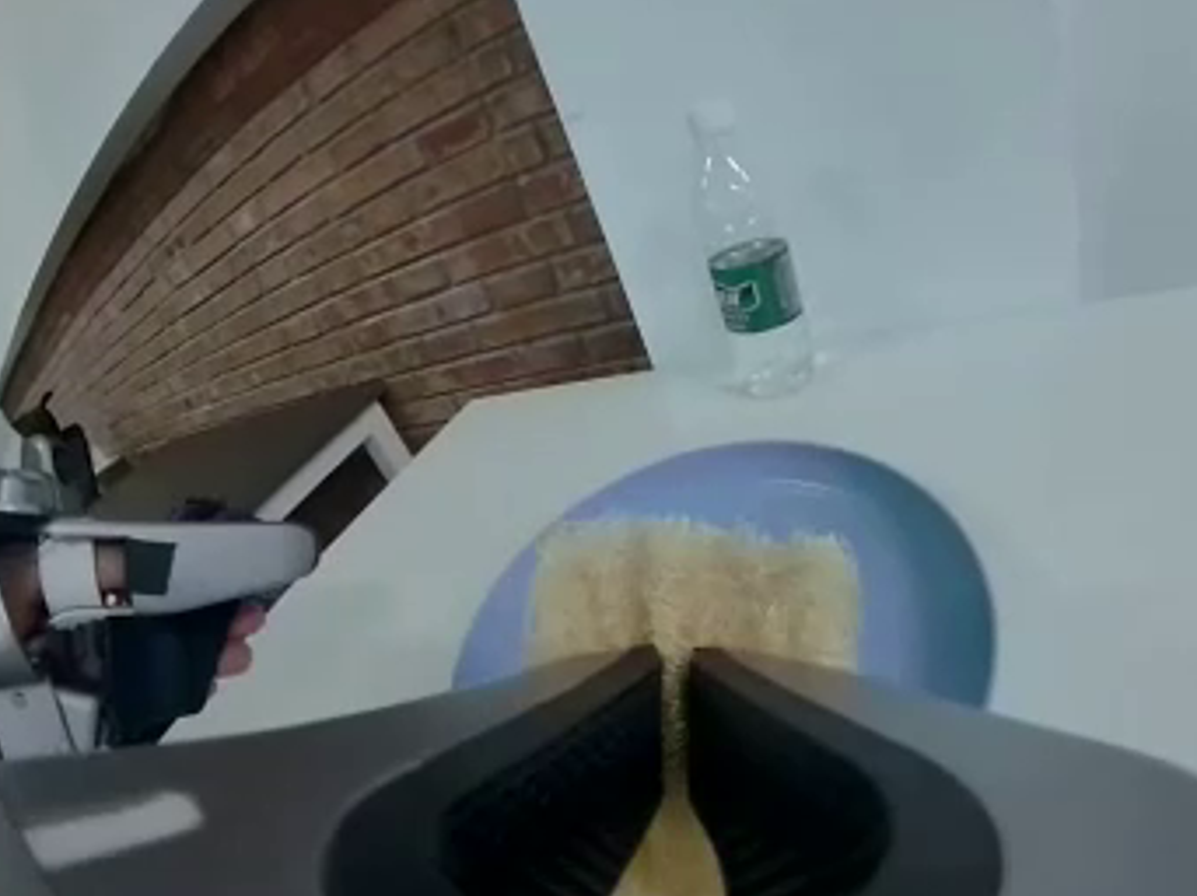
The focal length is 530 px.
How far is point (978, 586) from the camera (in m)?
0.188
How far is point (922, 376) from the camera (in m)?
0.382
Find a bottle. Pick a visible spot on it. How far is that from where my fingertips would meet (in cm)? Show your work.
Where the fingertips would meet: at (639, 633), depth: about 10.7 cm
Bottle: at (750, 264), depth: about 36.5 cm
Ahead = object depth - fingertip depth = 36.5 - 10.7 = 25.8 cm
Right of the fingertips: about 6.2 cm
Down from the fingertips: about -13.9 cm
Distance = sqrt(ahead^2 + right^2 + down^2) = sqrt(25.8^2 + 6.2^2 + (-13.9)^2) = 30.0 cm
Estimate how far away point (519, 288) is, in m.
0.756
